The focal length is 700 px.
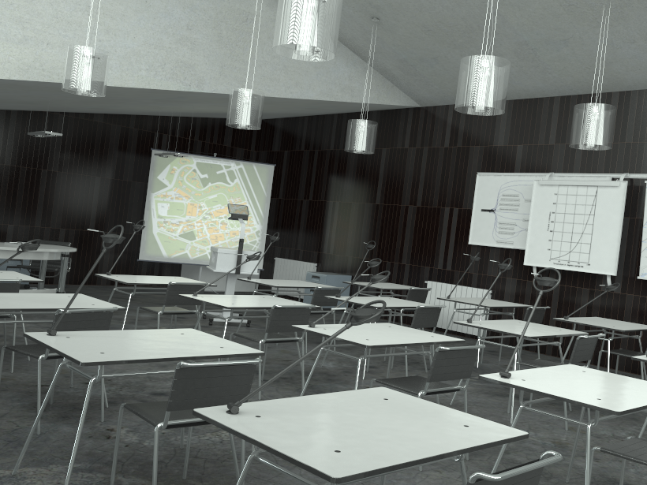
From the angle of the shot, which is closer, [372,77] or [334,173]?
[372,77]

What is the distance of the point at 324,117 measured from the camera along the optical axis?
474 inches

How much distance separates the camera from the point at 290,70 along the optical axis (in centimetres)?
875

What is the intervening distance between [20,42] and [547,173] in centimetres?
612

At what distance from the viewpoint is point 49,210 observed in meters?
10.9

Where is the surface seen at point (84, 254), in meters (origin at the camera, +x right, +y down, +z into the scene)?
(-3.82, 0.19, 11.37)

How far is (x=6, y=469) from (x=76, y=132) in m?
8.54

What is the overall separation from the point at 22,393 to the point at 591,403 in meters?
3.62

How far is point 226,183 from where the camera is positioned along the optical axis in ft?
38.2

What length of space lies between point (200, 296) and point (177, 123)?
7.36 metres

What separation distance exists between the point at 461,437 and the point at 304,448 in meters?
0.56

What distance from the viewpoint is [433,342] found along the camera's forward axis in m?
4.28

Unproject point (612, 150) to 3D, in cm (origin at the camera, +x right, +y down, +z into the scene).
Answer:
(342, -109, 812)

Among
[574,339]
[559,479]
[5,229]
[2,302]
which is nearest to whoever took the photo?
[559,479]

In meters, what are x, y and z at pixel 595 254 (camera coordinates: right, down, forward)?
(3.13, 0.14, 7.94)

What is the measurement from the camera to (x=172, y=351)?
3.23m

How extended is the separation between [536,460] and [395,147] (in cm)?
893

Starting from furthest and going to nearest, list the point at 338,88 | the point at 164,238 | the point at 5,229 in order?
the point at 164,238 > the point at 5,229 > the point at 338,88

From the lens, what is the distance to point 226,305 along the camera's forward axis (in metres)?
5.13

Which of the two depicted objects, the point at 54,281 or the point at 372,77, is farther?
the point at 54,281

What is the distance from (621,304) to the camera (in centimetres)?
790

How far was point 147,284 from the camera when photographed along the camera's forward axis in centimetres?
619
